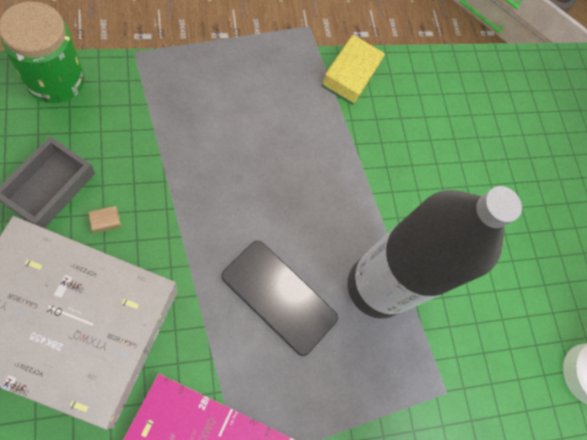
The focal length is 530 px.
The box at x=60, y=322 to the sponge at x=352, y=70, how far?

51.5cm

What's the depth to the bottle at x=433, y=250?

46.6cm

Which is the more faraway one, the block at x=105, y=219 or the box at x=60, y=322?

The block

Checking: how far is the sponge at x=352, y=70 from my camera right now?

77.1cm

The point at x=562, y=256 and the point at x=500, y=49: distance?

36.0cm

When you look at this photo, can you tell me which of the two, the point at x=461, y=270 or the point at x=31, y=384, is positioned farther away from the camera that took it?

The point at x=31, y=384

